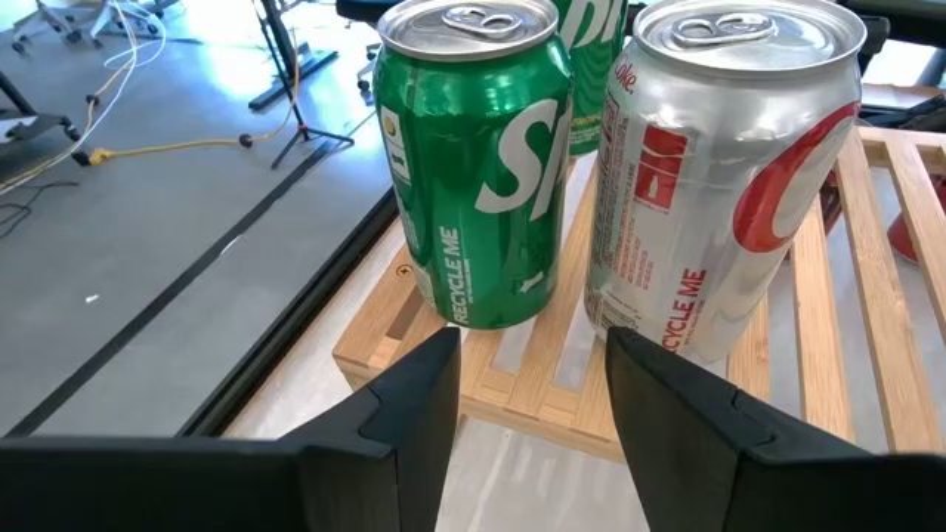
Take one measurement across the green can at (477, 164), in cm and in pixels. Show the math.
Real size ≈ 5.9 cm
Edge pixels: (389, 164), (566, 164)
Apparent size = 566 - 389 = 177 px
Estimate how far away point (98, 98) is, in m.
2.915
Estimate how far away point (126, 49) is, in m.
3.437
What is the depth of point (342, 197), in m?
2.032
